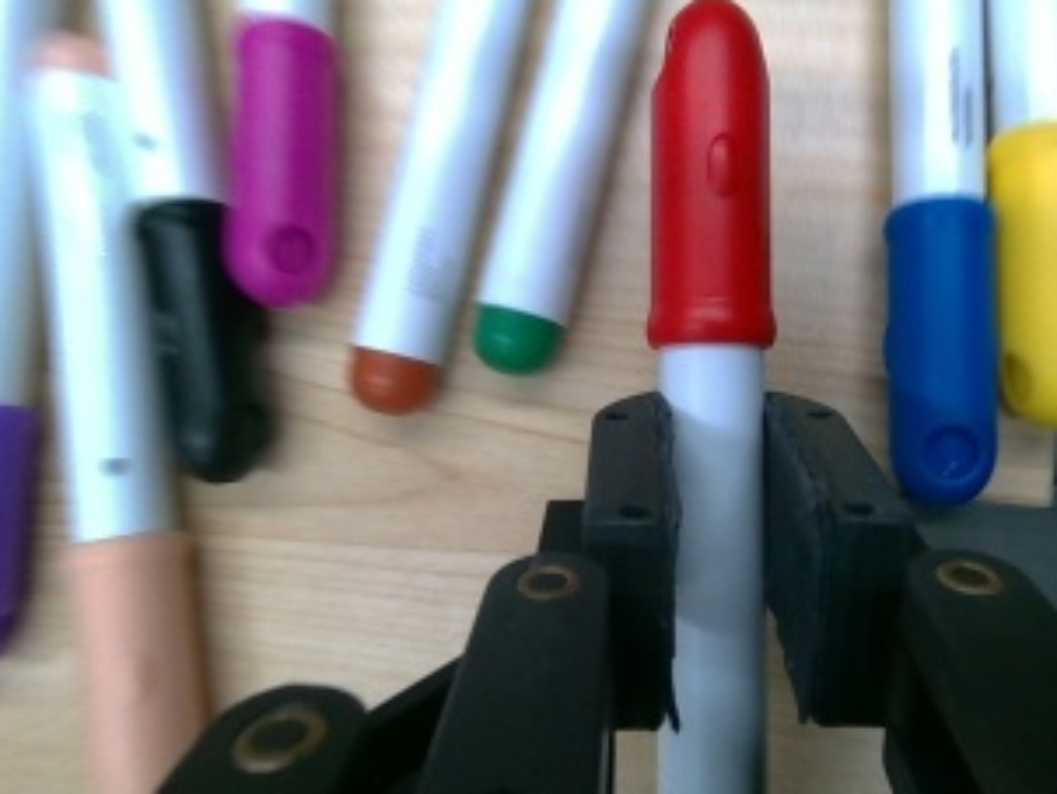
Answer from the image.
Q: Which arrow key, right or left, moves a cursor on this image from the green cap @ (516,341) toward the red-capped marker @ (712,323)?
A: Right
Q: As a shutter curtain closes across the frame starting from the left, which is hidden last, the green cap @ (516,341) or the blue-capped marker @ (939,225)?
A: The blue-capped marker
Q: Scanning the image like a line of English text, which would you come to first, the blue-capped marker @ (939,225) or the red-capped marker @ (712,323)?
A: The red-capped marker
